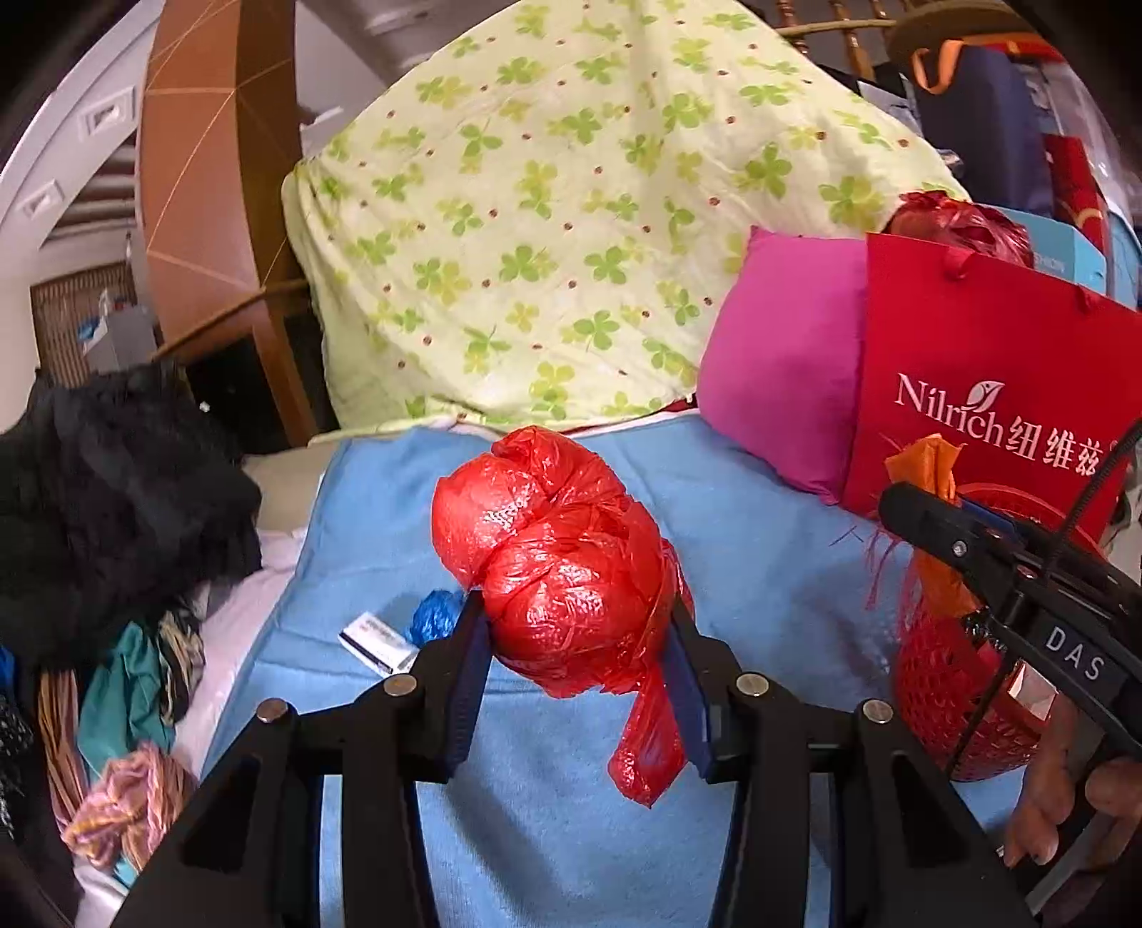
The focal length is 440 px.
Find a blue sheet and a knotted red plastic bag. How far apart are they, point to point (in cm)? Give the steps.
Blue sheet: pixel (533, 839), depth ≈ 22.6 cm
Knotted red plastic bag: pixel (577, 572), depth ≈ 9.8 cm
Offset in the image plane ≈ 22.0 cm
Depth offset = 22.6 − 9.8 = 12.8 cm
Total distance = √(offset in the image plane² + depth offset²) = √(22.0² + 12.8²) = 25.5 cm
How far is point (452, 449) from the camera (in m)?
0.71
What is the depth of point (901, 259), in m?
0.27
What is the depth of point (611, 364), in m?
0.91
